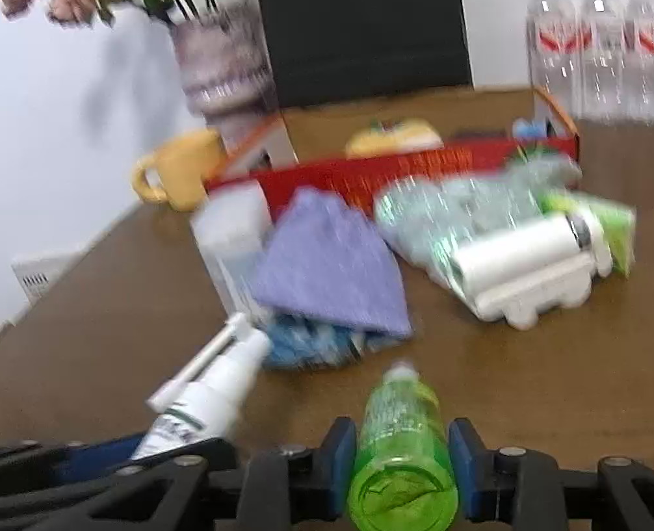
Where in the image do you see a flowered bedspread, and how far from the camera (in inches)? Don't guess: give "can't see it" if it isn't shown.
can't see it

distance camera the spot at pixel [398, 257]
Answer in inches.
14.3 inches

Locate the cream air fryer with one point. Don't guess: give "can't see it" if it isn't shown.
can't see it

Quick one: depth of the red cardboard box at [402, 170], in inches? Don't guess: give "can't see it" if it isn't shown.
15.0 inches

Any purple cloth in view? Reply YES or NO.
YES

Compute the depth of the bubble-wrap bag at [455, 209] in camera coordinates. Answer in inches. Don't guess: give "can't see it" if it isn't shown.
12.7 inches

